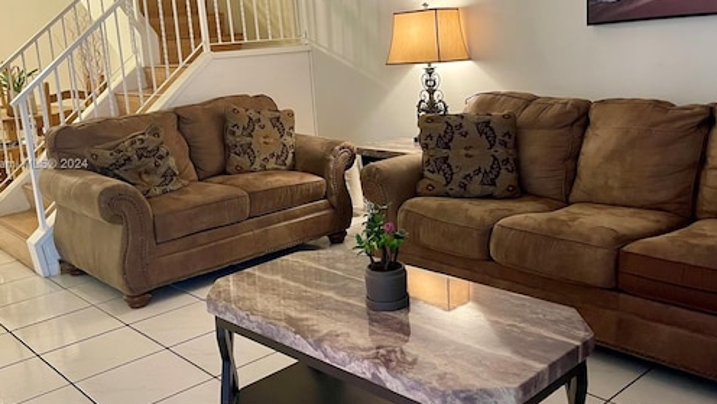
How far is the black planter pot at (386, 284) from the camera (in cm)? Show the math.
Opposite edges: (393, 263), (393, 311)
Actual span ≈ 13.8 cm
Span in pixels = 311 − 263 = 48 px
Focal length ≈ 680 px
Distance = focal length × actual span ÷ span in pixels = 680 × 13.8 ÷ 48 = 195.5 cm
